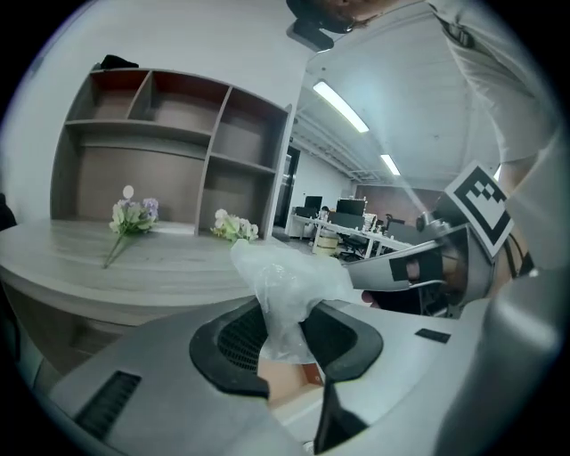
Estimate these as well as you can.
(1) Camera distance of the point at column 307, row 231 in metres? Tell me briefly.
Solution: I'd estimate 4.16 meters.
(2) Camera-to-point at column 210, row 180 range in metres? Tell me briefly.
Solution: Its depth is about 0.49 meters.
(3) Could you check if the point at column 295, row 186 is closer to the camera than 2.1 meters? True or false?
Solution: false
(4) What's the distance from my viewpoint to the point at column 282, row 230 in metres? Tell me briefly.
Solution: 3.96 meters or so.
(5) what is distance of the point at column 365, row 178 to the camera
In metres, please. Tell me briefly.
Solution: It's 4.42 meters away.
